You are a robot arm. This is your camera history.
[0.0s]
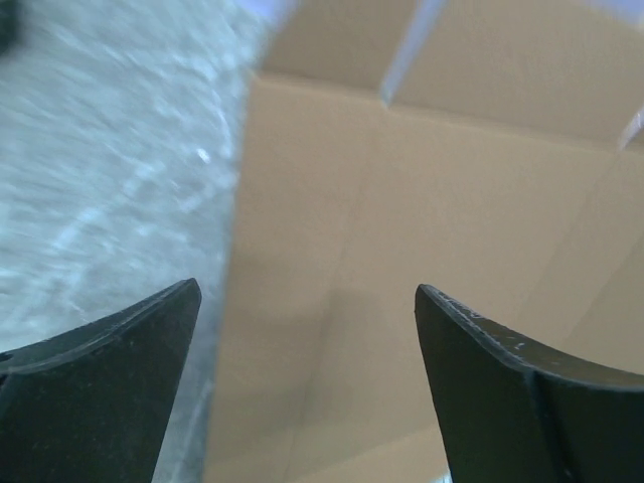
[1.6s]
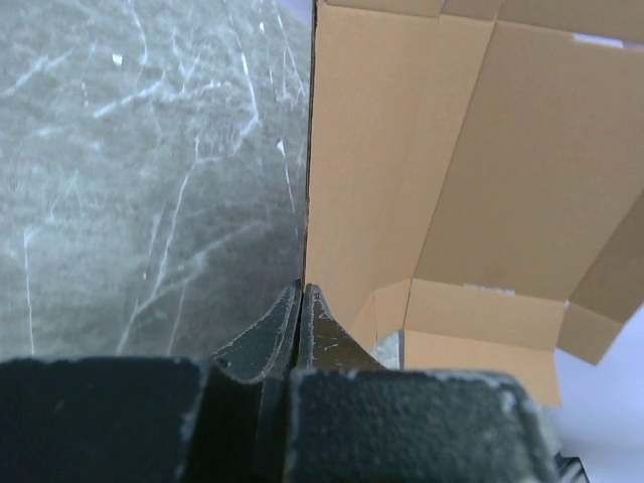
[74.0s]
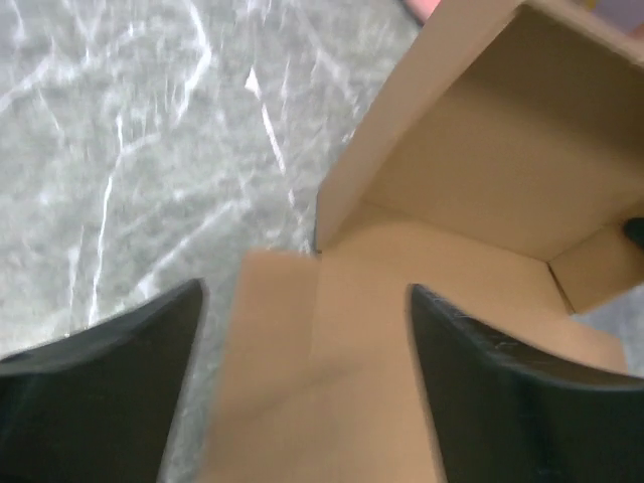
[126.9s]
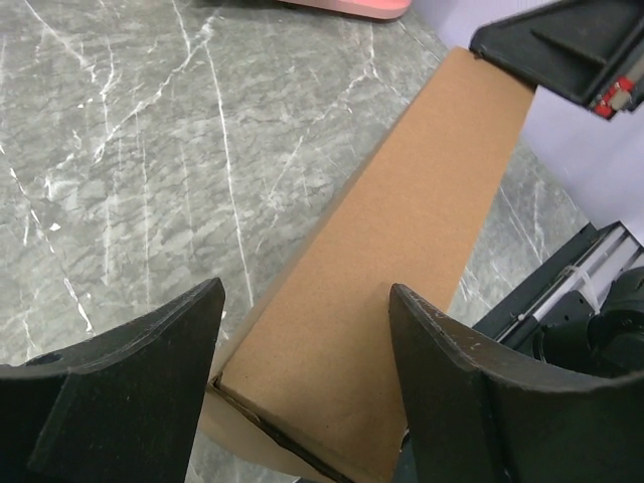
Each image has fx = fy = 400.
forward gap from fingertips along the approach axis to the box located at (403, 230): 3 cm
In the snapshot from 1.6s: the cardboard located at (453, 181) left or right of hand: right
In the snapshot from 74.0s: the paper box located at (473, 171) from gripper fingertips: 19 cm
